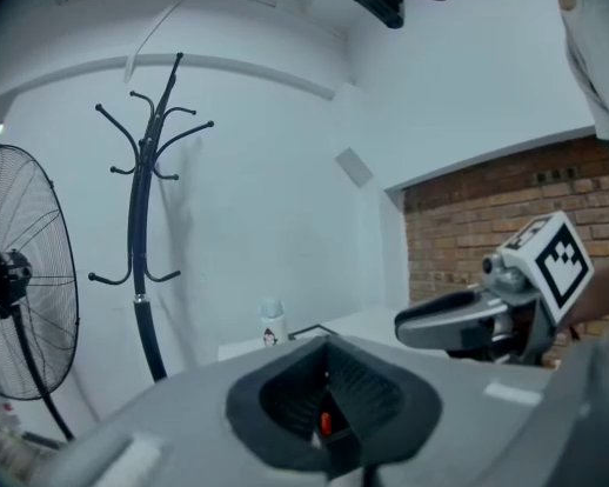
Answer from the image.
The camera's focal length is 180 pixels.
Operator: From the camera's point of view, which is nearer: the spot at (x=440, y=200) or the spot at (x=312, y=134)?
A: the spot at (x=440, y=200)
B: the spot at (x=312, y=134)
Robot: A
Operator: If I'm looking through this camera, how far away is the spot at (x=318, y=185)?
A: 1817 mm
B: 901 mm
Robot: B
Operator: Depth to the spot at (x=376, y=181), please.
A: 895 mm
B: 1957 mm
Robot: A
